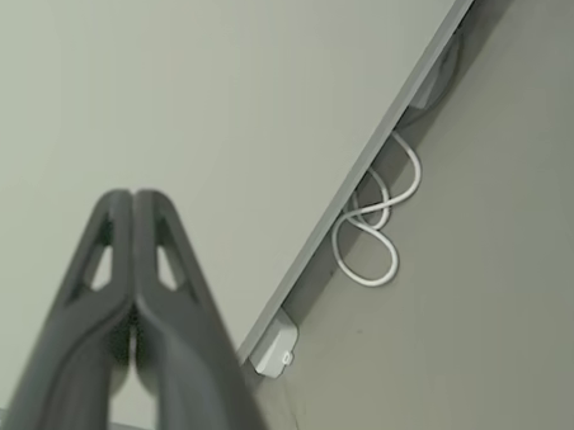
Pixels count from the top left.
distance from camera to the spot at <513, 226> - 0.71 m
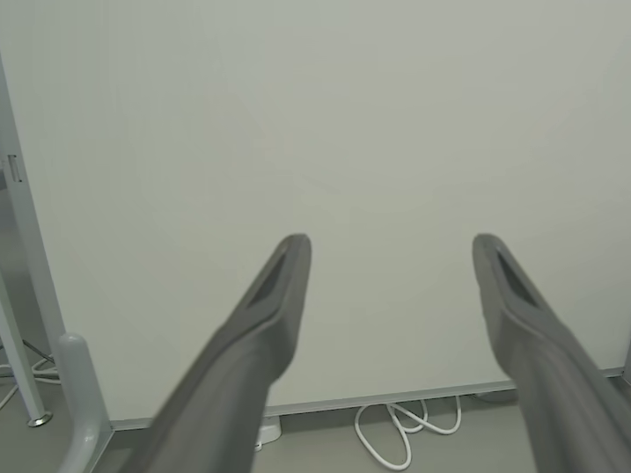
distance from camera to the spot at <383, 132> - 0.59 m
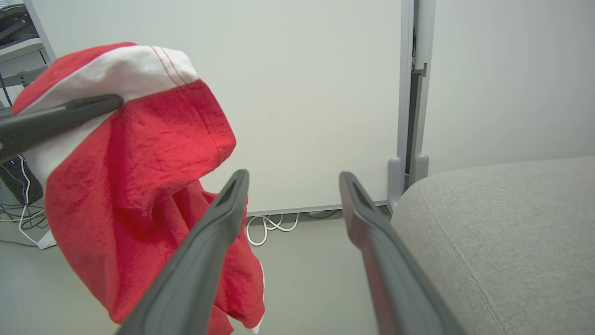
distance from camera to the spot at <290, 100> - 0.64 m
